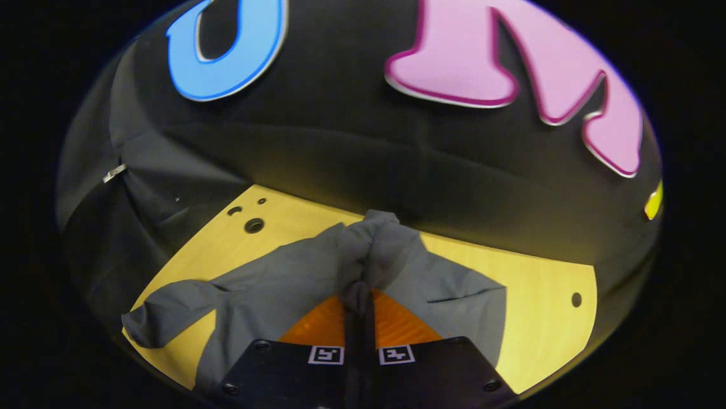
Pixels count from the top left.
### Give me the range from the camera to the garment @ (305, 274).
around 13 inches

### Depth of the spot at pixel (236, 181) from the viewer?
around 21 inches

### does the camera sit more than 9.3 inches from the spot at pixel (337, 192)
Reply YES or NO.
YES

